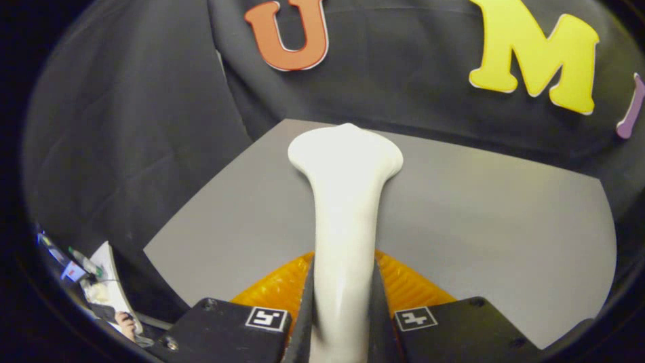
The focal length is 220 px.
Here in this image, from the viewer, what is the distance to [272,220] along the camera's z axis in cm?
18.9

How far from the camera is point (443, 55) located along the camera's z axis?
0.353 m

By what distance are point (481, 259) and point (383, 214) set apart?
9.6 cm

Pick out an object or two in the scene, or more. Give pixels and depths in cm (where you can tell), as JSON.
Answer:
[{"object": "grey table", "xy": [484, 225], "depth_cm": 14.7}, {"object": "steamer", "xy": [344, 225]}]

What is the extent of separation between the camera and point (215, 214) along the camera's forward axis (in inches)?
7.97

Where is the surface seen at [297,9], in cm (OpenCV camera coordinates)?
(-8.6, -50.4, 38.6)

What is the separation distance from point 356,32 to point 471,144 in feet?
1.491

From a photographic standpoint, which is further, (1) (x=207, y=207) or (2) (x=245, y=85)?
(2) (x=245, y=85)

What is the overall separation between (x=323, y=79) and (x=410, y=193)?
49.6cm

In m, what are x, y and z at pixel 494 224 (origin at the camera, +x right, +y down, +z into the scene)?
(0.149, 0.048, 0.146)

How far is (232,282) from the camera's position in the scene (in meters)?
0.145

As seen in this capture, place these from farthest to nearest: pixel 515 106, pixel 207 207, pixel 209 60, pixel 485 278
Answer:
pixel 209 60
pixel 515 106
pixel 207 207
pixel 485 278

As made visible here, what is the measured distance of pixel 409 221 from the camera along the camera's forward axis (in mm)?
169

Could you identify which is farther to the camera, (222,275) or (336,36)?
(336,36)

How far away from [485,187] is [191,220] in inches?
12.20

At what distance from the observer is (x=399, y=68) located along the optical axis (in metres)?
0.432

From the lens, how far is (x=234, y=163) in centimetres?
26.4

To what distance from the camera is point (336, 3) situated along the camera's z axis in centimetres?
34.4
